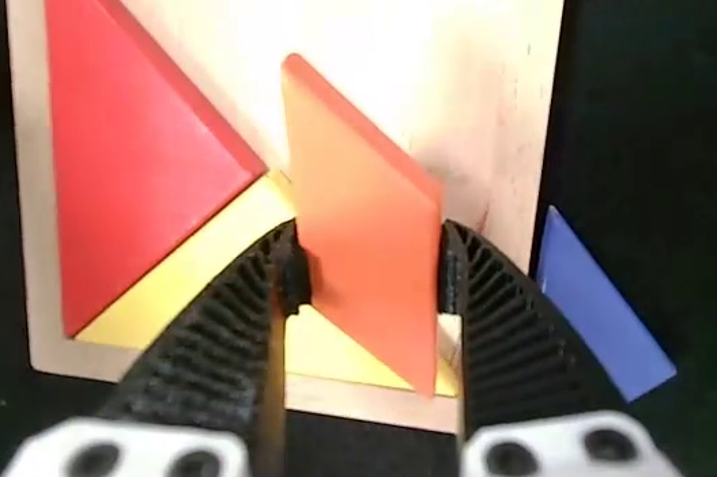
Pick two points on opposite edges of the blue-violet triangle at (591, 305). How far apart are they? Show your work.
True size ≈ 4.6 cm
Endpoints: (543, 241), (654, 387)
Size in pixels = √((654 − 543)² + (387 − 241)²) = 183 px
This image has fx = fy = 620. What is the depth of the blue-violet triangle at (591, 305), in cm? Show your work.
Distance = focal length × true size ÷ size in pixels = 620 × 4.6 ÷ 183 = 15.6 cm
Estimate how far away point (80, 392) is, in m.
0.17
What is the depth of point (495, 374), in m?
0.09
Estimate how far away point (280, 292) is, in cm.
11.3
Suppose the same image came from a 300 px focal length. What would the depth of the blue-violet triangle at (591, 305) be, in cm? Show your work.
Distance = focal length × true size ÷ size in pixels = 300 × 4.6 ÷ 183 = 7.5 cm
